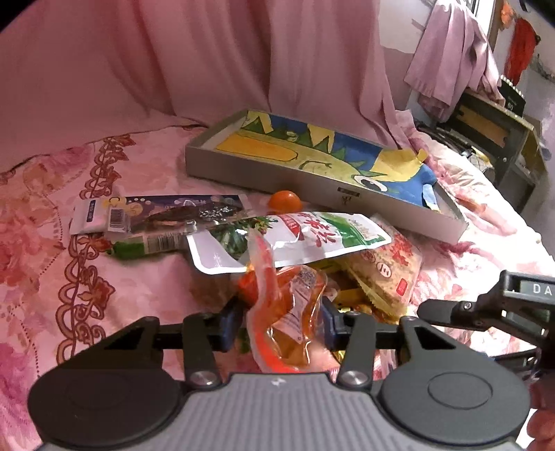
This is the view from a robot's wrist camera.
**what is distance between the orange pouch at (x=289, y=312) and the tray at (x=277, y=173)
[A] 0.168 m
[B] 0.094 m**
[A]

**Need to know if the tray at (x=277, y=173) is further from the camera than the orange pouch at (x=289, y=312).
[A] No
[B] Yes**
[B]

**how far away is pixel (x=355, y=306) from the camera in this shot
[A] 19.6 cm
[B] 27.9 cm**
[A]

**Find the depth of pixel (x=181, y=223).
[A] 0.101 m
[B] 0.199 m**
[B]

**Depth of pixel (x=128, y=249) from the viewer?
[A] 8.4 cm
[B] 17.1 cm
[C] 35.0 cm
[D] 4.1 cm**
[B]

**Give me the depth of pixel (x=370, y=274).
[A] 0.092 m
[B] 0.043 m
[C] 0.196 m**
[C]

